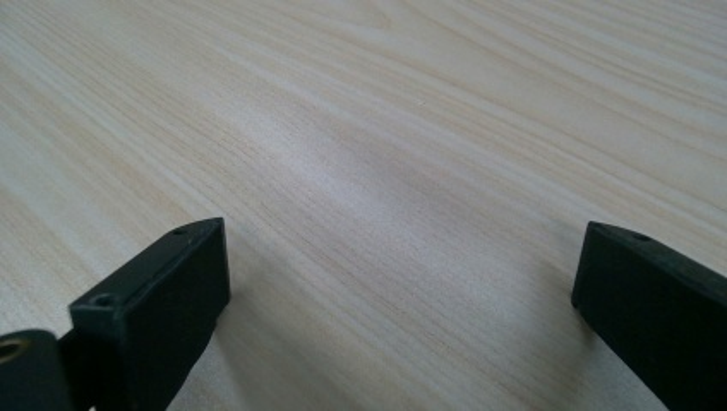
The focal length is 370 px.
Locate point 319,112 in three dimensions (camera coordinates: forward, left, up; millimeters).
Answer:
(129, 15, 32)

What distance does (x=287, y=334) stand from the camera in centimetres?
9.7

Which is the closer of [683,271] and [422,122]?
[683,271]

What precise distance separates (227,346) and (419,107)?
9.6 cm

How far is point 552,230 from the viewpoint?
0.11 metres

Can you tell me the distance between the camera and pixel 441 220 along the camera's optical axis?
4.38 inches

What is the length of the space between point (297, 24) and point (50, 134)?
3.77 inches

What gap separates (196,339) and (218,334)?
0.03m

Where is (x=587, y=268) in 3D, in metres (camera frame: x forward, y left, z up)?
(0.082, -0.049, -0.014)

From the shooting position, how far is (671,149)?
0.402 feet

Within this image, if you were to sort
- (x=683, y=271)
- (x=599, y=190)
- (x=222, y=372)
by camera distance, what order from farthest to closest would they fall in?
(x=599, y=190) > (x=222, y=372) > (x=683, y=271)

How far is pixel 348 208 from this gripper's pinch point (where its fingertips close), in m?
0.01

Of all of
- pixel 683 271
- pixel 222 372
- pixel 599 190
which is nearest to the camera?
pixel 683 271

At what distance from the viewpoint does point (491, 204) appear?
0.11 m

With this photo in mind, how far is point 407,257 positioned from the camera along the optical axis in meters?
0.11

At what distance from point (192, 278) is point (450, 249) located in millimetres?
68

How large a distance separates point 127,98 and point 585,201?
6.20 inches

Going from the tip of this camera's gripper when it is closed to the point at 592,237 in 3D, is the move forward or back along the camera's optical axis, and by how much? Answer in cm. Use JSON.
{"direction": "back", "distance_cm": 3.2}

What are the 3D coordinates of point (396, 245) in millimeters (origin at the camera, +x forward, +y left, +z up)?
(108, -10, -12)

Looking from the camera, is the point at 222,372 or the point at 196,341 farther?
the point at 222,372

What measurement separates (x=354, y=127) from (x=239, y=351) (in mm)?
77

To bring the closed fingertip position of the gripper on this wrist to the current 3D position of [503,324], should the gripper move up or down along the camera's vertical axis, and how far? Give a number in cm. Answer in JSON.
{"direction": "down", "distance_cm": 2.5}

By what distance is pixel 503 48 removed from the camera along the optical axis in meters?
0.14

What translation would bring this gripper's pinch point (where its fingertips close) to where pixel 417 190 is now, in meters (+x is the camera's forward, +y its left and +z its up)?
(0.003, -0.008, 0.011)

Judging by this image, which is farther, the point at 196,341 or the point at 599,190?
the point at 599,190

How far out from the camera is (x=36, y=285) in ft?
0.33

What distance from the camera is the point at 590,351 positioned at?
0.10m
